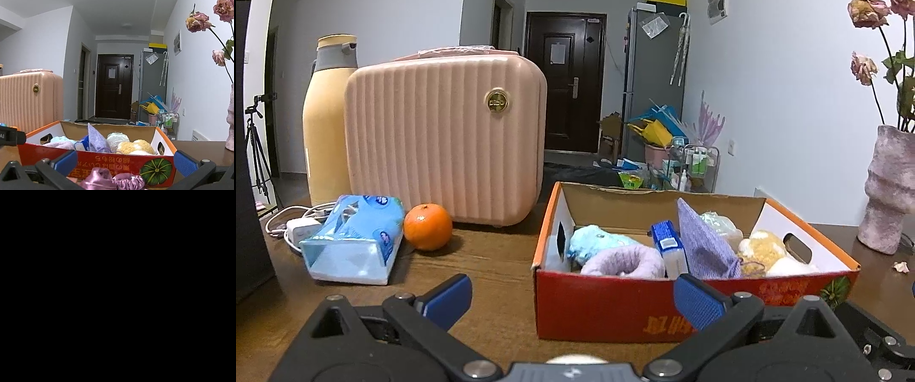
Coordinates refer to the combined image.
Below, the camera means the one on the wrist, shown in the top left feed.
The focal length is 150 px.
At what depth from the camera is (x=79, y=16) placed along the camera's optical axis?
3046mm

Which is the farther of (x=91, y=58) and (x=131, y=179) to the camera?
(x=91, y=58)

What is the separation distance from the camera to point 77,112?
3.60m

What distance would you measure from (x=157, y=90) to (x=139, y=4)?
72.03 inches

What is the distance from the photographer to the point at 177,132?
72.95 inches

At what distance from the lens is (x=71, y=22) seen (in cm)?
273.8

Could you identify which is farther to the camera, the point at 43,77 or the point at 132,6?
the point at 132,6

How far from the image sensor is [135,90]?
185.39 inches

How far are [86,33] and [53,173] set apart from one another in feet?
13.26

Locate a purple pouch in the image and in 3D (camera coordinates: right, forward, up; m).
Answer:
[96, 140], at (-0.045, 0.305, -0.095)

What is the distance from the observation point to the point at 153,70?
2934mm

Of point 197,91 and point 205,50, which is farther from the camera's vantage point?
point 197,91

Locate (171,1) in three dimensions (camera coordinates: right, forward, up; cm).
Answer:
(88.9, 209.1, 167.6)

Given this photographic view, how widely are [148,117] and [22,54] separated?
3.06m

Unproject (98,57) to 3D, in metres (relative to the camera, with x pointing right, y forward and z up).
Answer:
(-0.610, 4.832, 1.253)

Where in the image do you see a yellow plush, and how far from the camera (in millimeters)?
(136,147), 302 millimeters

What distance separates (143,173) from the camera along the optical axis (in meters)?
0.23

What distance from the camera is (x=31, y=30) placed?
275.6cm

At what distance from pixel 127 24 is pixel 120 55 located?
4.277 ft
